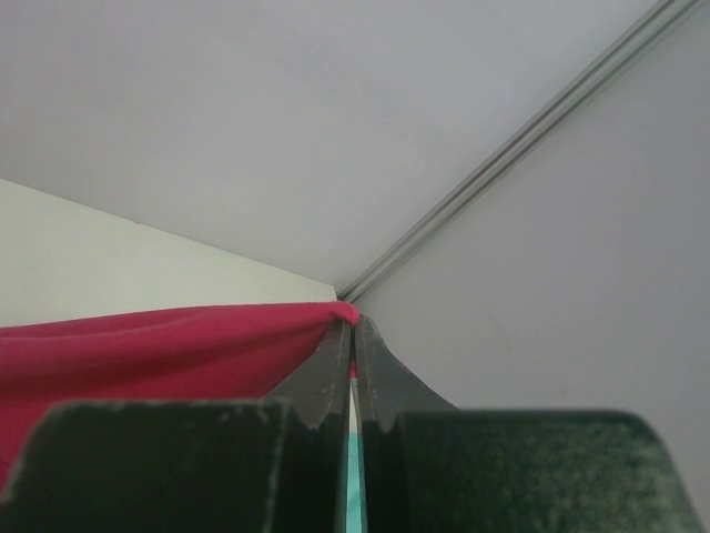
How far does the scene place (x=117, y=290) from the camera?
24.14 inches

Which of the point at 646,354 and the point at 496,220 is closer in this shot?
the point at 646,354

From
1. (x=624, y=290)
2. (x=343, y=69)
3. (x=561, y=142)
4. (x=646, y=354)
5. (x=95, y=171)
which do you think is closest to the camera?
(x=646, y=354)

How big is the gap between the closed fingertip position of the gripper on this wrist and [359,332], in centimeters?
2.7

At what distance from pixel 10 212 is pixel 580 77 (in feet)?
2.752

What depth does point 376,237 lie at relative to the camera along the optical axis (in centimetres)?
84.1

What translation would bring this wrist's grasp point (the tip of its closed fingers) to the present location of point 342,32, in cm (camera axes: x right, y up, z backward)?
(-1.6, 31.4, -38.4)

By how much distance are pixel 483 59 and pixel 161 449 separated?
0.674 metres

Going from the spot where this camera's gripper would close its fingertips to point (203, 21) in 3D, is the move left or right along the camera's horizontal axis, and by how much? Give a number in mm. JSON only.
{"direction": "left", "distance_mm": 175}

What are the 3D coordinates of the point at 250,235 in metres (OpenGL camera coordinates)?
(-0.190, 0.064, -0.773)

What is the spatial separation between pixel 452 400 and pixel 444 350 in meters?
0.083

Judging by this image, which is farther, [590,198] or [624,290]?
[590,198]

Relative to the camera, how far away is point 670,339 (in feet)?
1.552

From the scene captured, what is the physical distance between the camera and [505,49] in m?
0.594

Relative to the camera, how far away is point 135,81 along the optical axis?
1.744ft

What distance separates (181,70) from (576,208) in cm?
55.9

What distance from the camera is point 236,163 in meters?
0.652

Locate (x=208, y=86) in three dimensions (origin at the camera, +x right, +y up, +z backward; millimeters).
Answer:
(-191, 239, -553)

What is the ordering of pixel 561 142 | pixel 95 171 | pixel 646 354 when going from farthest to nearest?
pixel 561 142, pixel 95 171, pixel 646 354

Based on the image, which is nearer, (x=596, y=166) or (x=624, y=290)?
(x=624, y=290)

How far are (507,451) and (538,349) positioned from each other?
2.018 feet

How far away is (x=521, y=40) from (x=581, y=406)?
0.489 m

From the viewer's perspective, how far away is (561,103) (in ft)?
2.194

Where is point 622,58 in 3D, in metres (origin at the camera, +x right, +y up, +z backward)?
(0.386, 0.309, -0.620)

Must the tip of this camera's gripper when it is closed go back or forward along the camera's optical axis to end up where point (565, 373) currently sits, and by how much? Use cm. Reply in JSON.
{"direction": "forward", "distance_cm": 40.3}

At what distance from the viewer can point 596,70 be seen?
0.639m

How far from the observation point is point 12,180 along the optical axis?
1.980 ft
